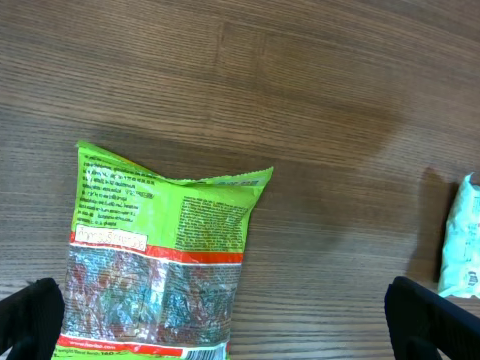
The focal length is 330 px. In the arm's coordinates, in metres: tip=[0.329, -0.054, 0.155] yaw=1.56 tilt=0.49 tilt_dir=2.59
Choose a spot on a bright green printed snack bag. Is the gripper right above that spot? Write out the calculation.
Bright green printed snack bag: pixel (159, 226)
Where the gripper would land: (171, 221)
Gap right in the image ≈ -0.008 m
Gap up in the image ≈ -0.003 m
Image right, in the arm's axes = (cos(yaw), sin(yaw)) = (cos(1.56), sin(1.56)) = (0.011, 1.000)
Image up, in the arm's axes = (-sin(yaw), cos(yaw)) = (-1.000, 0.011)
Move = gap right × image right + gap up × image up = -0.008 × (0.011, 1.000) + (-0.003) × (-1.000, 0.011) = (0.003, -0.008) m
Target = tip + move = (0.329, -0.054) + (0.003, -0.008) = (0.332, -0.062) m
Length of the move = √(0.003² + (-0.008)²) = 0.009 m
Lined up (within 0.02 m)? 0.009 < 0.02, so yes
